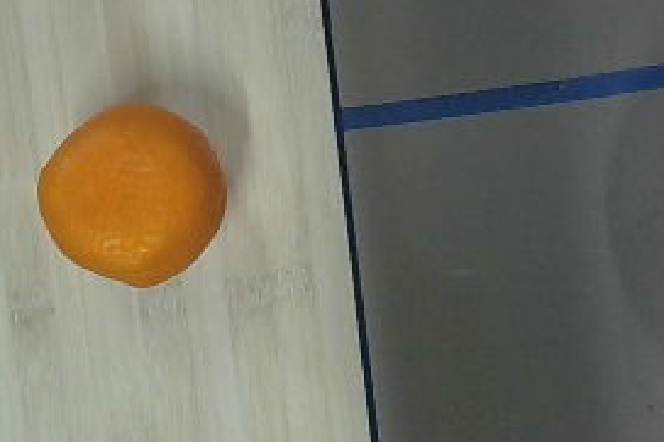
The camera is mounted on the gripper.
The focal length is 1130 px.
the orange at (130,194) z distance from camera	430 mm
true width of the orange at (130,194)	69 mm
